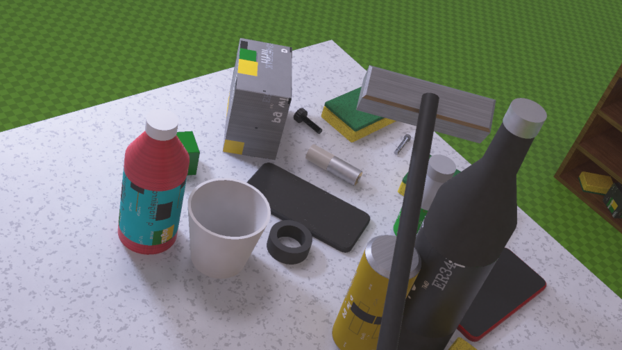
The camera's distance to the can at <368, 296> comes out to 73.4 cm.
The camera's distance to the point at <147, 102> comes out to 100.6 cm.
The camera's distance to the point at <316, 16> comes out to 291.4 cm.
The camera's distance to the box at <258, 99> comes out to 91.7 cm.
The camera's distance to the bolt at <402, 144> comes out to 105.0 cm.
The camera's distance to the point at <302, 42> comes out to 277.0 cm.
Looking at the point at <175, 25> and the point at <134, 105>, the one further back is the point at <175, 25>.
